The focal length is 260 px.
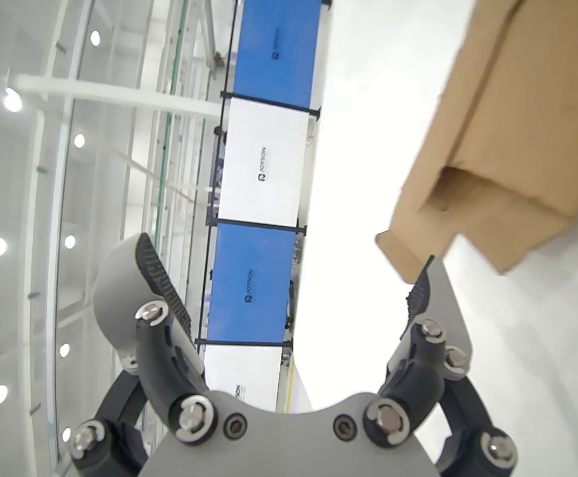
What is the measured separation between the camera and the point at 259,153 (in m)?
2.94

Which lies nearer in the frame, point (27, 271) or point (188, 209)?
point (27, 271)

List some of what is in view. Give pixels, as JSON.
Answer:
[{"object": "carton", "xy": [520, 117]}]

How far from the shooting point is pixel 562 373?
0.11 m

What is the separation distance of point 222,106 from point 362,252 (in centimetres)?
323.5

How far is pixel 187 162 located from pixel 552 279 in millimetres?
5734

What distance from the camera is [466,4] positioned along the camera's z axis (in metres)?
0.19

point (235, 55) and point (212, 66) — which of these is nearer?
point (235, 55)

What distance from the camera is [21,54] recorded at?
310.3 centimetres

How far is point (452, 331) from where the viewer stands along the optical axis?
0.09m

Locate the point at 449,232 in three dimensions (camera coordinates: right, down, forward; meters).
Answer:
(0.118, -0.004, 0.188)

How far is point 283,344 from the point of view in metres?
2.97

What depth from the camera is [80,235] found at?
4.10 meters

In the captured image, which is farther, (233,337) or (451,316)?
(233,337)

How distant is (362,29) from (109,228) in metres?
5.36

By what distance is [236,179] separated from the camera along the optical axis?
2.89m

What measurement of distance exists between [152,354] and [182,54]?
668.4 cm

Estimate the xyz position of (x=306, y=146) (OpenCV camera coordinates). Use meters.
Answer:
(0.199, -1.070, 3.048)
